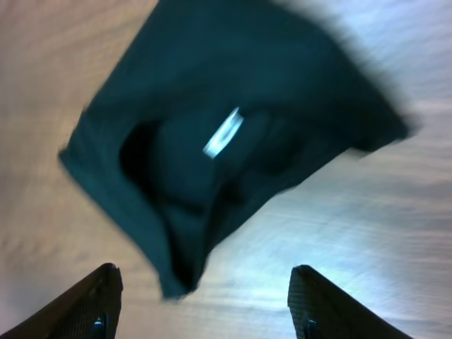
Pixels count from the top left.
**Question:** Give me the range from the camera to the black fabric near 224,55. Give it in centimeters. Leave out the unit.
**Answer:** 22.6

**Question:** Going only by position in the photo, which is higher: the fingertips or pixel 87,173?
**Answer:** pixel 87,173

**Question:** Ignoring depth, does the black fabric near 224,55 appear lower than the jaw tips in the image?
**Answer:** no

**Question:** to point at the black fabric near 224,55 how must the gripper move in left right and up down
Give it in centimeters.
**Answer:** right: 1.4, up: 5.3

